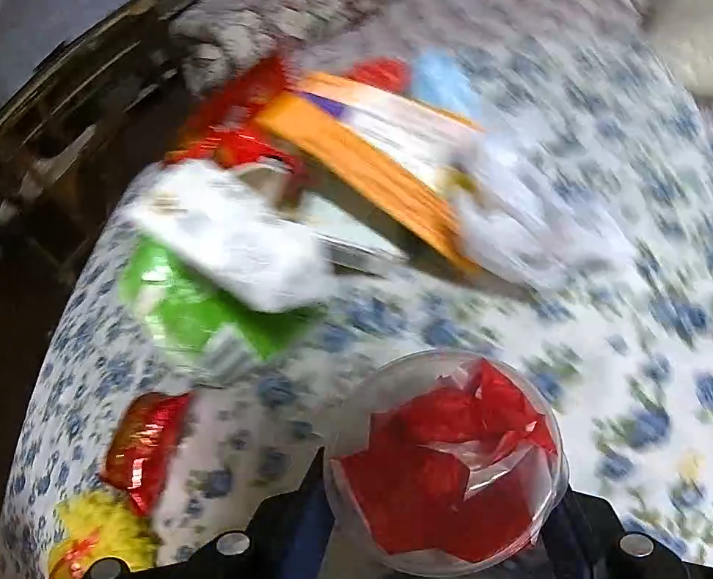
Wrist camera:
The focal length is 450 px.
The estimated depth of the surface at 229,218 from the camera is 14 cm.
The estimated depth of the surface at 464,506 from the camera is 9 cm.
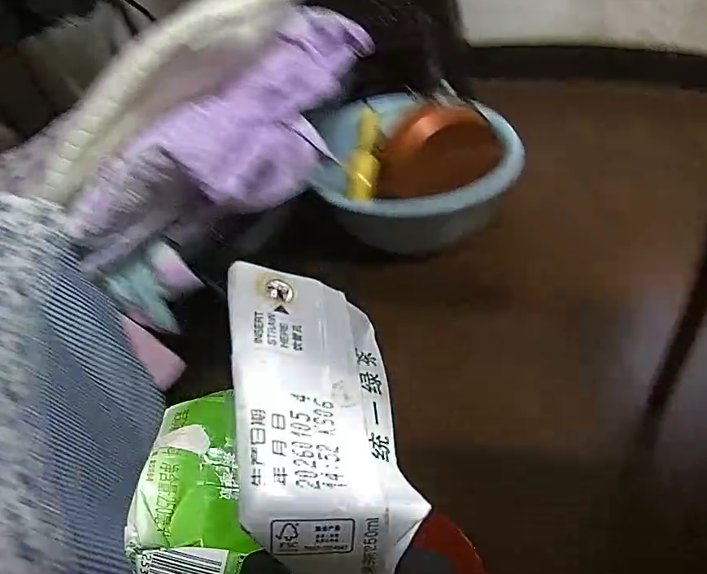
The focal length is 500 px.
The estimated depth of the surface at 569,232 from the camera is 85 cm.
The estimated depth of the surface at 535,321 from the camera is 74 cm.
